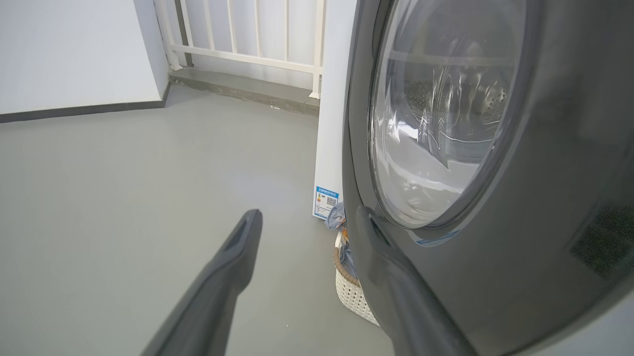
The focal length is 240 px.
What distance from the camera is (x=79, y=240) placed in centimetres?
62.2

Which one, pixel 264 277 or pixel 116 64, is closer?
pixel 264 277

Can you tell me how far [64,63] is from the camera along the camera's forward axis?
113.7cm

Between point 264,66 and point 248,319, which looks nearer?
point 248,319

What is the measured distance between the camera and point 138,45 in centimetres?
120.0

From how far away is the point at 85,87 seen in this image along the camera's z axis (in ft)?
3.993

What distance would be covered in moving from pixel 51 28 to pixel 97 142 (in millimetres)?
604

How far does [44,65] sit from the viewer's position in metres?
1.117

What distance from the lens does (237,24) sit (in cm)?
137.1

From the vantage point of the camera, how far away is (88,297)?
50.1cm

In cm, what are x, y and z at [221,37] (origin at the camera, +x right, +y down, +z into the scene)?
(-57.0, -82.9, 148.0)

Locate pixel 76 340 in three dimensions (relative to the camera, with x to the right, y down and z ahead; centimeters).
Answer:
(-44.6, 31.4, 43.2)

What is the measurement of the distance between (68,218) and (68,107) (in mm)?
949

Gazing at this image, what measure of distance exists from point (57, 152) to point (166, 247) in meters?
0.805

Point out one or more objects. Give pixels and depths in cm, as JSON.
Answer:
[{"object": "white railing", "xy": [248, 58], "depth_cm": 143.3}, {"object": "basket", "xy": [354, 297], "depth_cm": 46.3}]

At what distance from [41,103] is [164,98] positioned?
0.579 meters

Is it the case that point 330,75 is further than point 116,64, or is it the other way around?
point 116,64

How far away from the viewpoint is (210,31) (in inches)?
58.51
